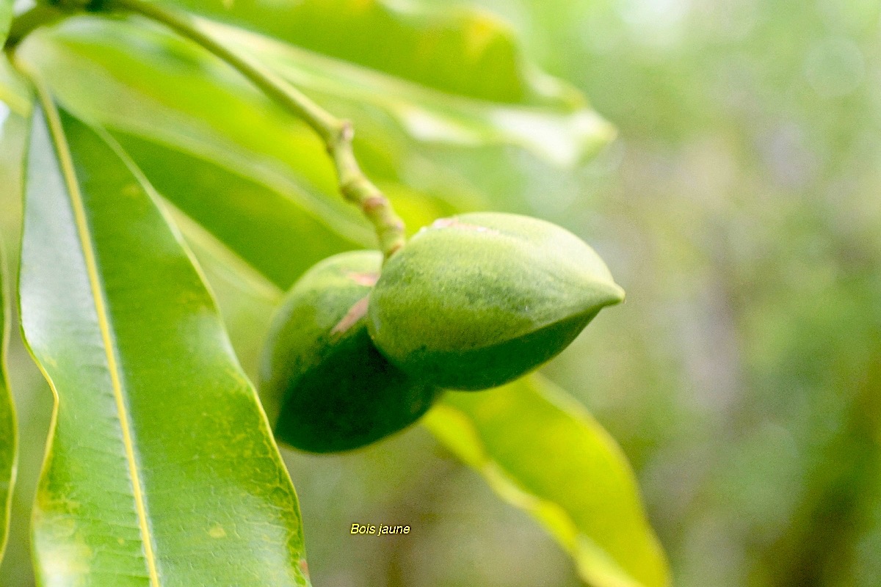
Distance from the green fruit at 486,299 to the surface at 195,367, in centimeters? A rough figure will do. 5
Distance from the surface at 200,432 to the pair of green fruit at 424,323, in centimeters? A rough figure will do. 4
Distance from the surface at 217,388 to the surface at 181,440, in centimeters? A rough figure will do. 1
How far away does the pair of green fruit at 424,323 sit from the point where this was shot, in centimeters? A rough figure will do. 16
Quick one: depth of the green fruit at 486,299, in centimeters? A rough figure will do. 15
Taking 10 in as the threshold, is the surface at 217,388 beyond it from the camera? no
